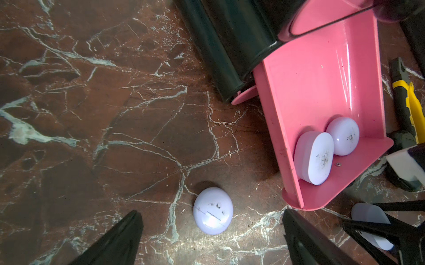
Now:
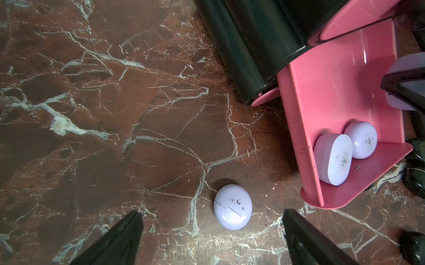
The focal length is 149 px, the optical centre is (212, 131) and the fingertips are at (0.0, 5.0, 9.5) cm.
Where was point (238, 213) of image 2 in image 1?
[218, 217]
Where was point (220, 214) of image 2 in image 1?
[200, 219]
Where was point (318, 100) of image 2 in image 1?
[299, 97]
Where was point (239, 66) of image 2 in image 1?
[216, 63]
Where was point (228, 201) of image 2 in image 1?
[208, 205]
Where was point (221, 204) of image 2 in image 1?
[199, 209]
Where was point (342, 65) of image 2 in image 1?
[325, 59]
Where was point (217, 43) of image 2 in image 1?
[194, 38]
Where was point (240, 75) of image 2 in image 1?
[218, 72]
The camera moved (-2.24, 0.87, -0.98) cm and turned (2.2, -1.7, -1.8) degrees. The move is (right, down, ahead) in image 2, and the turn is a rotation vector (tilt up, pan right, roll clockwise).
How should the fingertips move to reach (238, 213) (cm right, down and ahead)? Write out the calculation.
Same point in image 1: (218, 217)
Lens distortion: small
With the camera's turn undone = (218, 217) rotated by (-2.2, 1.7, 1.8) degrees = (220, 225)
Parallax in x = 220 - 238 = -18 px
Pixels from centre = 220 - 212 = 8 px
Depth = (focal length × move right - pixels from centre × move ahead) / parallax = (149 × (-2.24) - 8 × (-0.98)) / (-18) = (-333.76 - (-7.84)) / (-18) = -325.92 / (-18) = 18.1 cm
Right of the camera ≈ 3.2 cm
Down from the camera ≈ 9.3 cm
From the fingertips = (right, down, depth) - fingertips = (3.2, 9.3, 18.1) - (0.0, 5.0, 9.5) = (3.2, 4.3, 8.6) cm
Is that point where the fingertips would close? no
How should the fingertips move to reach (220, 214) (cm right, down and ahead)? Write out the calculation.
Same point in image 1: (200, 219)
Lens distortion: small
With the camera's turn undone = (200, 219) rotated by (-2.2, 1.7, 1.8) degrees = (201, 226)
Parallax in x = 201 - 220 = -19 px
Pixels from centre = 201 - 212 = -11 px
Depth = (focal length × move right - pixels from centre × move ahead) / parallax = (149 × (-2.24) - (-11) × (-0.98)) / (-19) = (-333.76 - 10.78) / (-19) = -344.54 / (-19) = 18.1 cm
Right of the camera ≈ 1.1 cm
Down from the camera ≈ 9.4 cm
From the fingertips = (right, down, depth) - fingertips = (1.1, 9.4, 18.1) - (0.0, 5.0, 9.5) = (1.1, 4.4, 8.6) cm
Is that point where the fingertips would close? no
